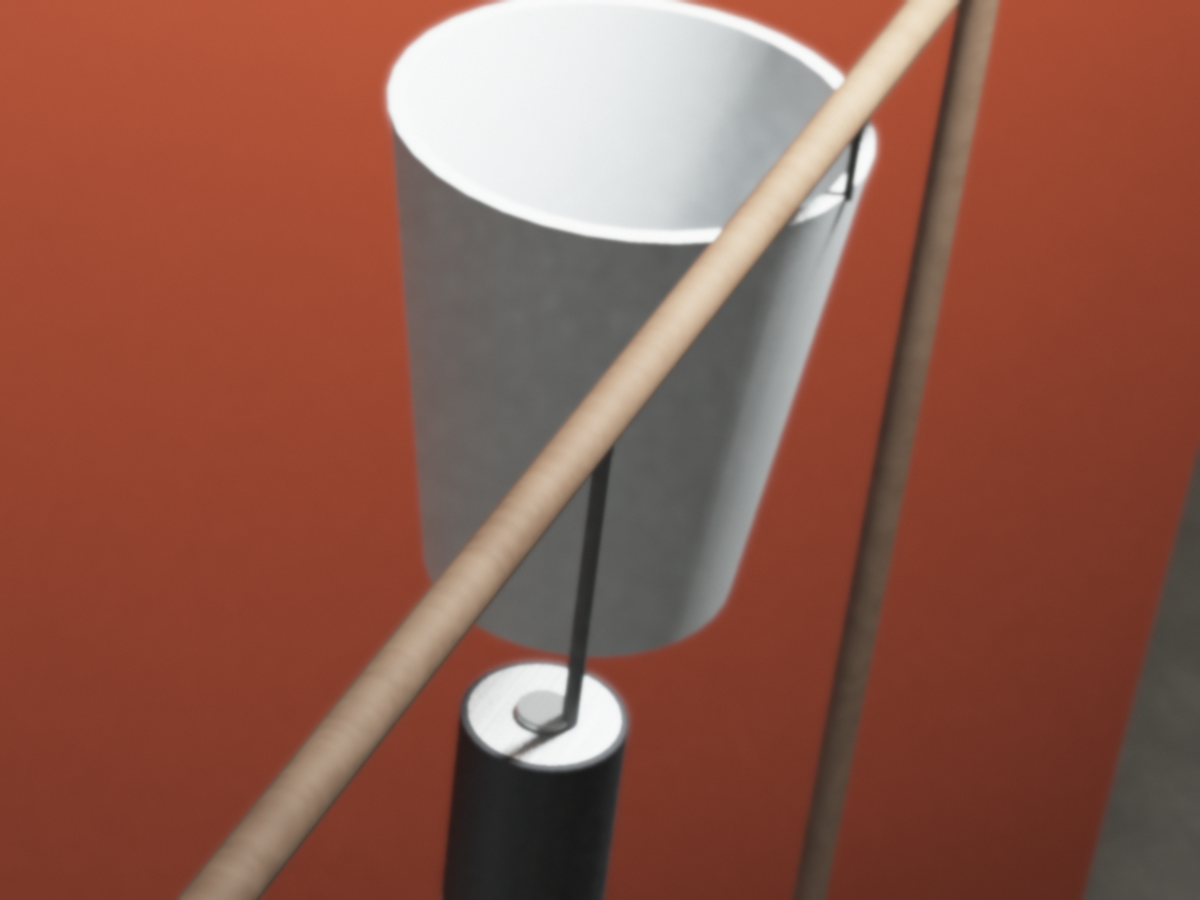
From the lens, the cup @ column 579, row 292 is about 22.1 inches away.
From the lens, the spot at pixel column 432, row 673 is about 16.6 inches away.
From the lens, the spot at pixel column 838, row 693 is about 28.2 inches away.
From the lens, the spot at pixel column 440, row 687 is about 37.9 inches away.
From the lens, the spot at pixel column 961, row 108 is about 24.8 inches away.
